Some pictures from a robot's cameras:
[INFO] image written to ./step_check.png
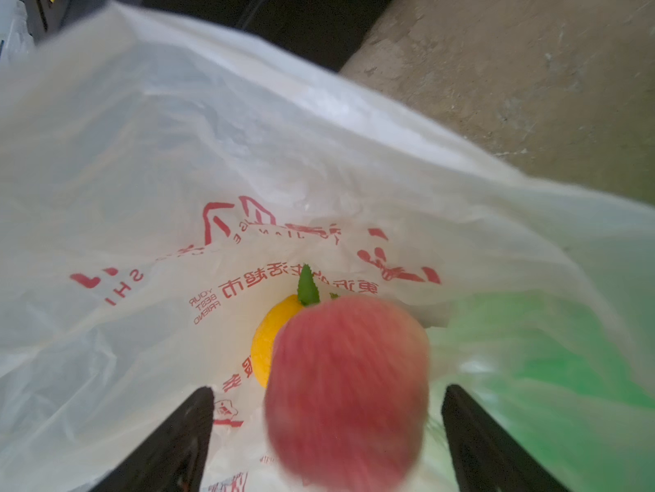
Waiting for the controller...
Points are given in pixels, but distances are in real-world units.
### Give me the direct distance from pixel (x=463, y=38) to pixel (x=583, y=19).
The distance is about 7.8cm.

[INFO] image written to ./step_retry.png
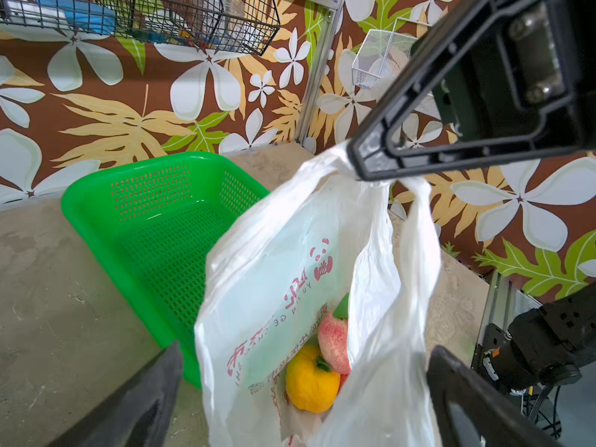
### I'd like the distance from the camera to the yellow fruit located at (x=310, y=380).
It's roughly 30.3cm from the lens.

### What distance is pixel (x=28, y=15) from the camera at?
25.9cm from the camera.

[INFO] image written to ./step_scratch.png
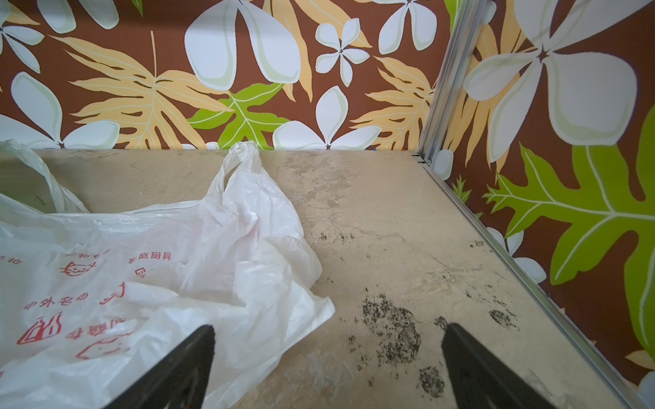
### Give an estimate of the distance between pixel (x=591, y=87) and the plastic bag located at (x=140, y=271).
They're about 46.0cm apart.

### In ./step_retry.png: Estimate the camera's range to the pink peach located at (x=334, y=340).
It's about 29.3cm away.

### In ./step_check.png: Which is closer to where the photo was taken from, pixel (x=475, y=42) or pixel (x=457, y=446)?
Pretty sure it's pixel (x=457, y=446).

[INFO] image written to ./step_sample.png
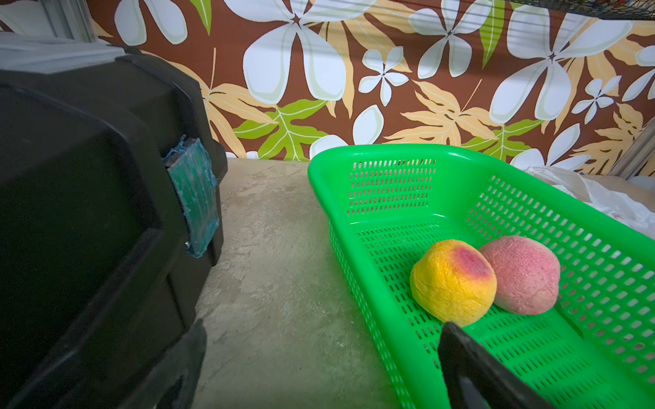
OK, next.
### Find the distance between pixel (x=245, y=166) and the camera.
About 43.2cm.

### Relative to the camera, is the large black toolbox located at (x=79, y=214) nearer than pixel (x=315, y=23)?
yes

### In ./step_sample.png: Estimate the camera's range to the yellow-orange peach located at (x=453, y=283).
19.6cm, roughly.

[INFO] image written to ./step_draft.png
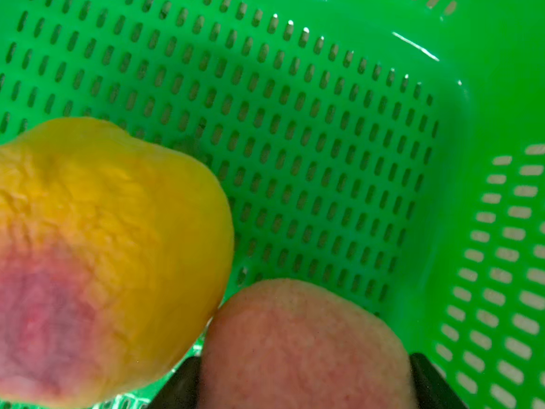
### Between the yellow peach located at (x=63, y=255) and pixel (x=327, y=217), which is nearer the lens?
The yellow peach located at (x=63, y=255) is nearer the lens.

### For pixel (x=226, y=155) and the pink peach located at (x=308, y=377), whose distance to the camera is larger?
Pixel (x=226, y=155) lies farther out.

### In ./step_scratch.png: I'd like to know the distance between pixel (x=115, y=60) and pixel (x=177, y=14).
I get 12.6cm.

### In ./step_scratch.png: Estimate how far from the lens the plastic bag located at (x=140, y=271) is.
Somewhere near 18.4cm.

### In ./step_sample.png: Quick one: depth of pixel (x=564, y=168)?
I'd say 63.6cm.

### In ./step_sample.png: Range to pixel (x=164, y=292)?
Estimated at 14.5cm.

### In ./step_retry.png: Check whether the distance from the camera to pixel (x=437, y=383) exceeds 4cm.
yes

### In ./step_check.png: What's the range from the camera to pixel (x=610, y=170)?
Looks like 18.5cm.

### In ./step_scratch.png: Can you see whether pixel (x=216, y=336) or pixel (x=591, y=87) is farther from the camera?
Pixel (x=591, y=87) is deeper.

